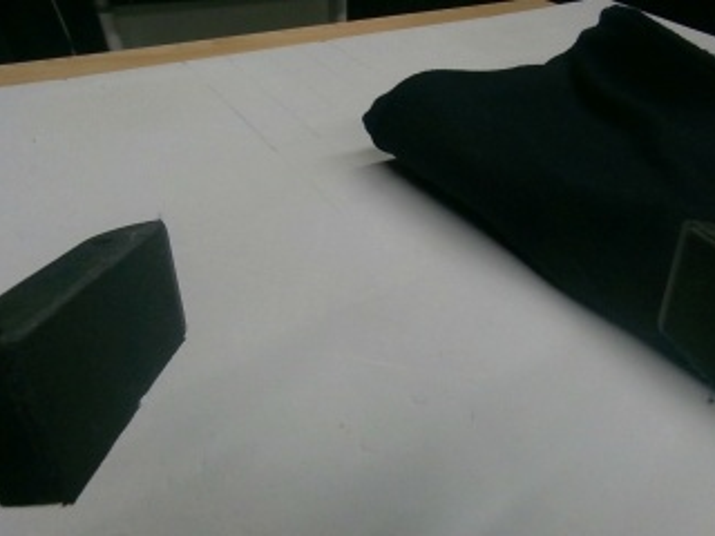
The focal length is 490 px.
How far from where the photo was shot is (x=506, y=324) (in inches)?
7.40

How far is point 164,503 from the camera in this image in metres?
0.135

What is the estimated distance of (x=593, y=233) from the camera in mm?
199

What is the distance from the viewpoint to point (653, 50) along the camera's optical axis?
28.5cm

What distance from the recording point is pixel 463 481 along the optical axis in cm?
14.1

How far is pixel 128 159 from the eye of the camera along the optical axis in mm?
266

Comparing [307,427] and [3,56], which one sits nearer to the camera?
[307,427]

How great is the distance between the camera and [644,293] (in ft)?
0.612

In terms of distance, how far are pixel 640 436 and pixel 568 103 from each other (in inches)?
8.32

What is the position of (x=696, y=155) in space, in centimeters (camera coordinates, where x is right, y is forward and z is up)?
(19.0, 25.6, 6.3)

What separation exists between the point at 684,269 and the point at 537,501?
0.090 metres

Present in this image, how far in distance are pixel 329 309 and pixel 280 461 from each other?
63mm

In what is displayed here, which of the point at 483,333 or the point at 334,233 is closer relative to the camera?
the point at 483,333

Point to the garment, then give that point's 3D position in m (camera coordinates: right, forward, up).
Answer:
(615, 144), at (0.148, 0.265, 0.071)

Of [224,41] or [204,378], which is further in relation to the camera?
[224,41]

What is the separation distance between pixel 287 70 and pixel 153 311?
32.8cm

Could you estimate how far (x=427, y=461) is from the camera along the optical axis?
146 millimetres

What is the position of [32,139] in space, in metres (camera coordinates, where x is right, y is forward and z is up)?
(-0.177, 0.278, 0.070)
